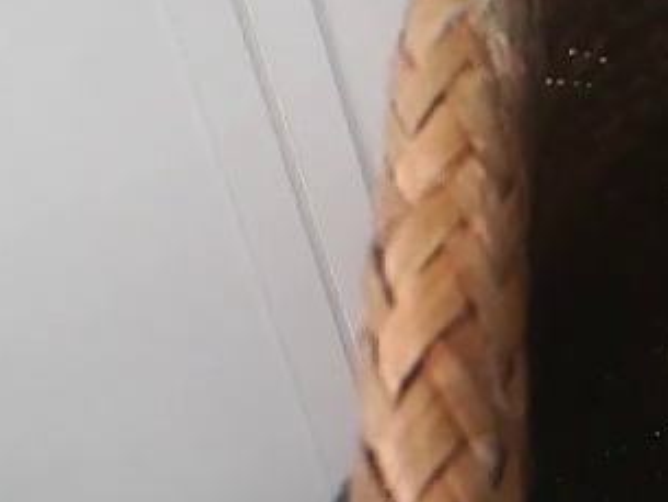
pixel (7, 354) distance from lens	95.8 centimetres
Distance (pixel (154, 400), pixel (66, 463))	9.6 centimetres
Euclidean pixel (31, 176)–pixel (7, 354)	16.2 centimetres
